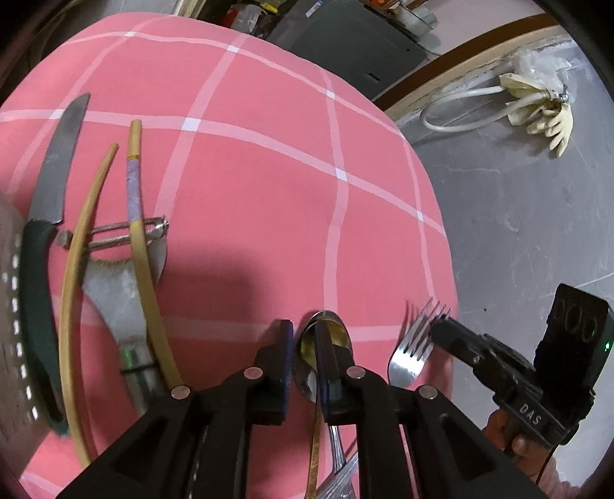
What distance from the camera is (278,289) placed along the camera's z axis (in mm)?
122

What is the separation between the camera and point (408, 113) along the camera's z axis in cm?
59.0

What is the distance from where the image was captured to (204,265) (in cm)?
10.6

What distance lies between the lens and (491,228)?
47.7 centimetres

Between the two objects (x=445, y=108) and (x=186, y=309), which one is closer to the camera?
(x=186, y=309)

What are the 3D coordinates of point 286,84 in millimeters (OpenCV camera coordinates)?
(-14, -151, 151)

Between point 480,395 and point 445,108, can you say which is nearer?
point 480,395

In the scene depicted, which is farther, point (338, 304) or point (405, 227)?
point (405, 227)

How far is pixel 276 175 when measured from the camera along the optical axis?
0.421 feet

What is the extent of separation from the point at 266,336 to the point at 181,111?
0.137 meters

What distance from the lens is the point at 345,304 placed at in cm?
14.0

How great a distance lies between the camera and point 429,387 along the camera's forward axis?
6.6 centimetres

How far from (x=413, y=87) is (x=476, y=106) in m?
0.215

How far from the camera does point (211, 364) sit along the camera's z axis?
0.319ft

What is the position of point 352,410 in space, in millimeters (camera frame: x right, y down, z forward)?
(16, 47, 66)

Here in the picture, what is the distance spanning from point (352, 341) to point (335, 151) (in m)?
0.132

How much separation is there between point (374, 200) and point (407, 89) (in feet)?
2.353

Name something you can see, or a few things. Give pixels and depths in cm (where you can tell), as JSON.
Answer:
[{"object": "worktop", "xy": [269, 173], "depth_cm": 12.6}, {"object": "chopsticks", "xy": [138, 238], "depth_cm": 8.3}, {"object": "peeler", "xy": [119, 276], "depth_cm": 8.0}, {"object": "spoons", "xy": [309, 349]}, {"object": "fork", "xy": [413, 346], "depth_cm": 15.2}, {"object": "knife", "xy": [46, 215]}]
